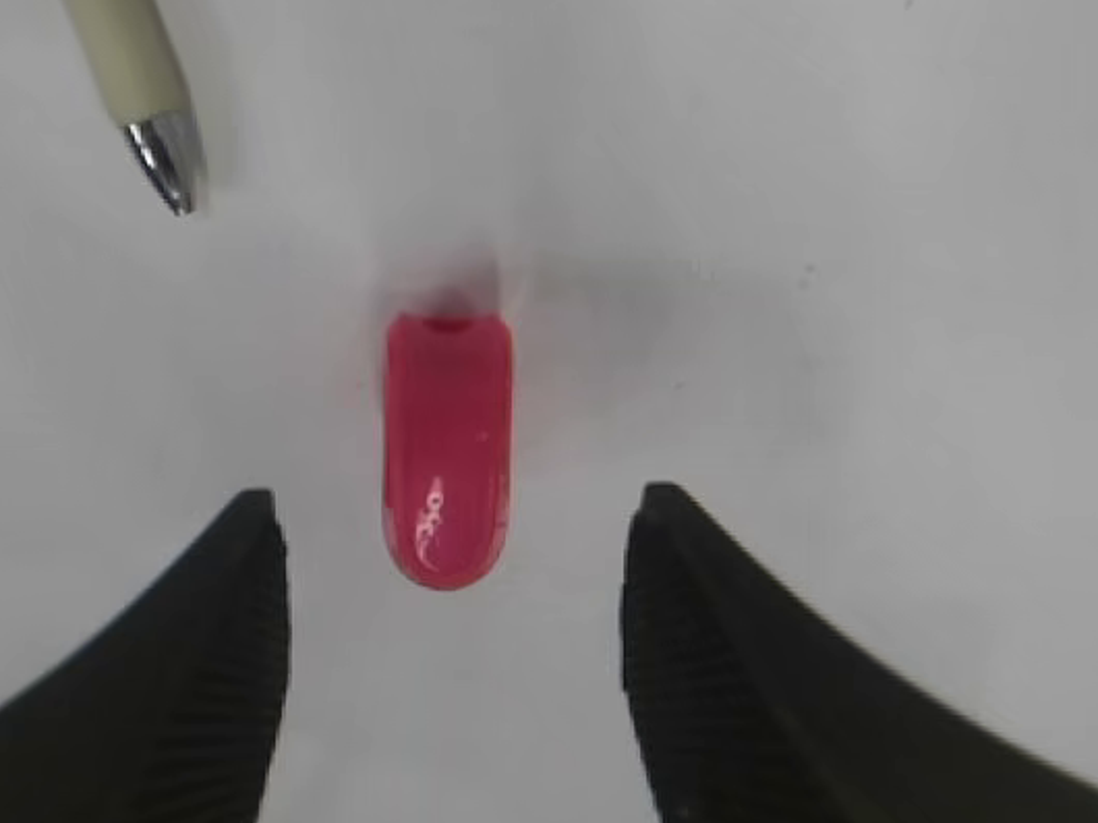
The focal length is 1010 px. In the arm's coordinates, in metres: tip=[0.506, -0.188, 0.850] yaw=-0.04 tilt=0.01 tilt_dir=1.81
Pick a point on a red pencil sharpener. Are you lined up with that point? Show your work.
Red pencil sharpener: at (450, 444)
Where the gripper would land: (446, 380)
Error right in the picture ≈ 0.000 m
Error up in the picture ≈ -0.007 m
Picture right, in the arm's axes = (cos(yaw), sin(yaw)) = (cos(-0.04), sin(-0.04)) = (0.999, -0.040)
Picture up, in the arm's axes = (-sin(yaw), cos(yaw)) = (0.040, 0.999)
Move = error right × picture right + error up × picture up = 0.000 × (0.999, -0.040) + (-0.007) × (0.040, 0.999) = (0.000, -0.007) m
Goal = tip + move = (0.506, -0.188) + (0.000, -0.007) = (0.506, -0.195) m
Distance to move = √(0.000² + (-0.007)²) = 0.007 m
Lined up (within 0.02 m)? 0.007 < 0.02, so yes
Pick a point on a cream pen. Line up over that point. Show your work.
Cream pen: at (108, 11)
Where the gripper would land: (446, 380)
Error right in the picture ≈ -0.050 m
Error up in the picture ≈ 0.050 m
Picture right, in the arm's axes = (cos(yaw), sin(yaw)) = (cos(-0.04), sin(-0.04)) = (0.999, -0.040)
Picture up, in the arm's axes = (-sin(yaw), cos(yaw)) = (0.040, 0.999)
Move = error right × picture right + error up × picture up = -0.050 × (0.999, -0.040) + 0.050 × (0.040, 0.999) = (-0.048, 0.052) m
Goal = tip + move = (0.506, -0.188) + (-0.048, 0.052) = (0.458, -0.136) m
Distance to move = √((-0.048)² + 0.052²) = 0.071 m
Lined up before the move (within 0.02 m)? 0.071 ≥ 0.02, so no
